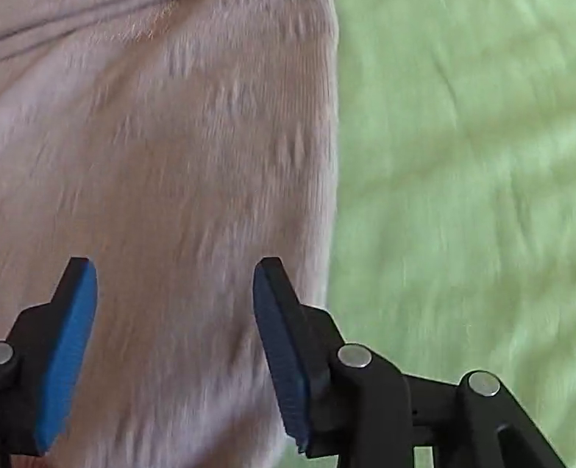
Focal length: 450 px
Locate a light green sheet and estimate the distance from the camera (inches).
(546, 110), 6.1 in
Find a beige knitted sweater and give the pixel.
(119, 146)
